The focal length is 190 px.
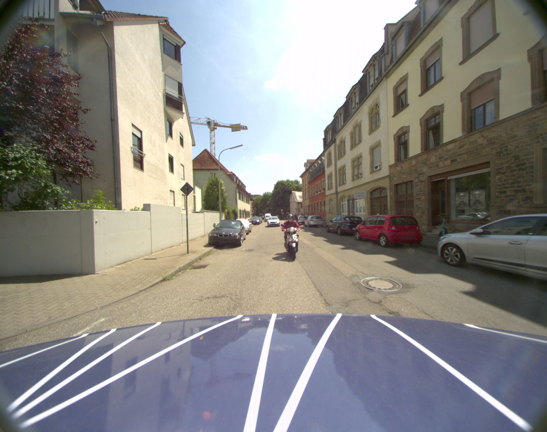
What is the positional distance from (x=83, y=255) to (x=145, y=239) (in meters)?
2.39

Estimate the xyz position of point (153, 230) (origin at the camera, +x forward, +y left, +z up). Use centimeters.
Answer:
(793, 499, -52)

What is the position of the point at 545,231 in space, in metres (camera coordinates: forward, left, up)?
(3.74, -5.28, -0.26)

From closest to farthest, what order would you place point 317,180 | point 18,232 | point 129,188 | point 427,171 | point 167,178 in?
point 18,232 → point 129,188 → point 427,171 → point 167,178 → point 317,180

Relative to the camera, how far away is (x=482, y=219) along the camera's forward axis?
38.1 feet

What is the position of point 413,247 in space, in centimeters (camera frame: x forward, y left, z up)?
(867, -629, -133)

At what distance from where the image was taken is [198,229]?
1319 centimetres

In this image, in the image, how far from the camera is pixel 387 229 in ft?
27.4

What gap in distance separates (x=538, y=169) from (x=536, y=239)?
16.5 feet

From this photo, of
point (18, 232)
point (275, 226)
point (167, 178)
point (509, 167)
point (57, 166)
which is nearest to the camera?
point (18, 232)

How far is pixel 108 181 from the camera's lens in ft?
27.5

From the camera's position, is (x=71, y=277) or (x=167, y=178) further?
(x=167, y=178)

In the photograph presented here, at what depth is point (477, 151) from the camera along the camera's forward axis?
817 centimetres

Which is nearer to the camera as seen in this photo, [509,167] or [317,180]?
[509,167]

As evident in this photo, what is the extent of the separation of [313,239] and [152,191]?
10381 millimetres

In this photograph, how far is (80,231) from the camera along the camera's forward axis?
195 inches

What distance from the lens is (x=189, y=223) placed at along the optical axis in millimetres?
11696

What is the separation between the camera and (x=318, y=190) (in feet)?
113

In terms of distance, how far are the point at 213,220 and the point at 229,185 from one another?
680 inches

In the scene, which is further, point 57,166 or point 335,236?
point 335,236

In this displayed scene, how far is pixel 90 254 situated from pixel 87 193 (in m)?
4.98

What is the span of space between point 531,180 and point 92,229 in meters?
13.8

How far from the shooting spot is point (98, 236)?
17.2 feet
